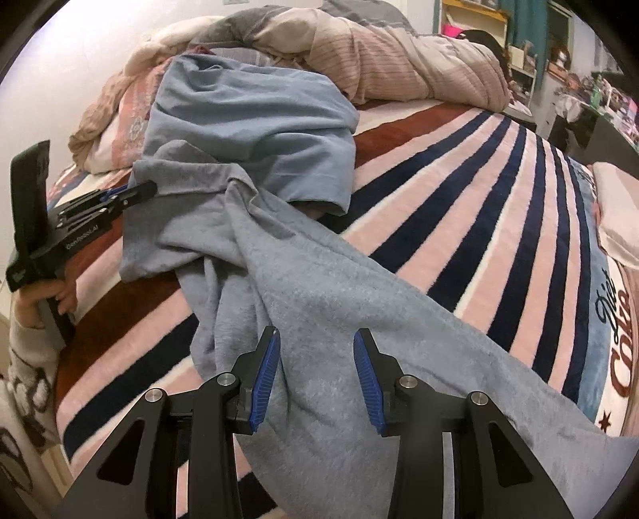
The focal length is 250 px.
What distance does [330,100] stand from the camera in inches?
9.96

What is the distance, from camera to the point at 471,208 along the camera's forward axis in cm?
27.1

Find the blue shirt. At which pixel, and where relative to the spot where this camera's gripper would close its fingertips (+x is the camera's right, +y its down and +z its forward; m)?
(256,120), offset (-0.064, -0.203, 0.099)

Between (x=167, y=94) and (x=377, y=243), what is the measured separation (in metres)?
0.31

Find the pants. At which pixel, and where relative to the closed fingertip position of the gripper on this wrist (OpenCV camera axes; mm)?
[304, 288], offset (-7, -26, 28)

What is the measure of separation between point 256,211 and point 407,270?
5.74 inches

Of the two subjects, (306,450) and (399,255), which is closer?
(306,450)

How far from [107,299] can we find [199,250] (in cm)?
14.1

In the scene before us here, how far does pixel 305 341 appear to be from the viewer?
14.7cm

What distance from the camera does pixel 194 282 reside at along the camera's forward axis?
211 mm

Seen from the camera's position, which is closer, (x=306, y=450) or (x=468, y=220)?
(x=306, y=450)

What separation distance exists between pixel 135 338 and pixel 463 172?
0.49 m

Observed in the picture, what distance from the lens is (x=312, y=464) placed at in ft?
0.38

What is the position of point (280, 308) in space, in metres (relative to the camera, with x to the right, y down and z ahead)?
(-0.020, 0.023, 0.152)

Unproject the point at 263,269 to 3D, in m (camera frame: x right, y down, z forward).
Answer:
(-0.035, -0.002, 0.170)

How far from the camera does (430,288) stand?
0.21 m

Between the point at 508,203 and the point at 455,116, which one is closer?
the point at 508,203

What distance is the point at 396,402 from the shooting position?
6.7 centimetres

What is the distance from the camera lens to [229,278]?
20.1cm
